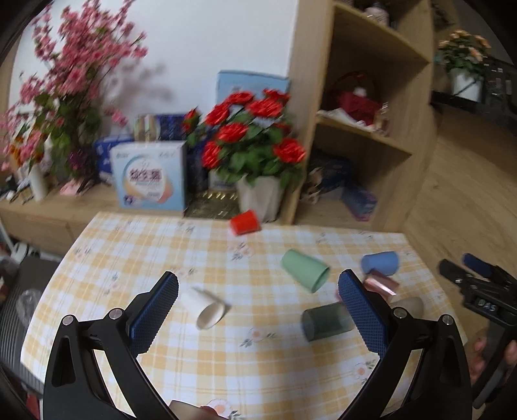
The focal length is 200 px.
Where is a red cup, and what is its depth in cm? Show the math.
Location: (245, 223)
Opposite edges: (231, 229), (257, 218)
Size in the image = √((257 - 231)² + (229 - 218)²) = 28 px
Real size ≈ 7.8 cm
Distance = focal length × real size / size in the image = 200 × 7.8 / 28 = 55.7 cm
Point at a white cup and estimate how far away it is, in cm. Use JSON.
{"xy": [193, 302], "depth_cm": 30.5}
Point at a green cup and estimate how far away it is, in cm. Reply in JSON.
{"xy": [307, 270], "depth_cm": 40.5}
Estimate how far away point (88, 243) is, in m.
0.418
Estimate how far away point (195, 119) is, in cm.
51.7
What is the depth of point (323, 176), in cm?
84.6
